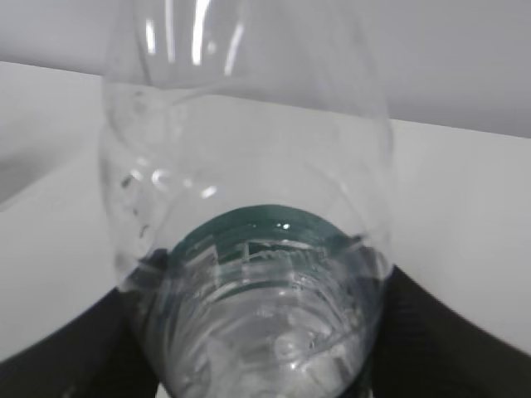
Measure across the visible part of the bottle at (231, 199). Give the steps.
True span ≈ 19.5 cm
Edge pixels: (104, 199), (385, 199)
Span in the image = 385 - 104 = 281 px
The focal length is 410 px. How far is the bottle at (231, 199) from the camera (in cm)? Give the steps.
Depth = focal length * true span / span in the image = 410 * 19.5 / 281 = 28.5 cm
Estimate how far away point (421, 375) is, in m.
0.076
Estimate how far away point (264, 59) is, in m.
0.391
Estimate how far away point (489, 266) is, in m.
0.197
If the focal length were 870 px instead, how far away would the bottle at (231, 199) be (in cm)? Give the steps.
Depth = focal length * true span / span in the image = 870 * 19.5 / 281 = 60.4 cm
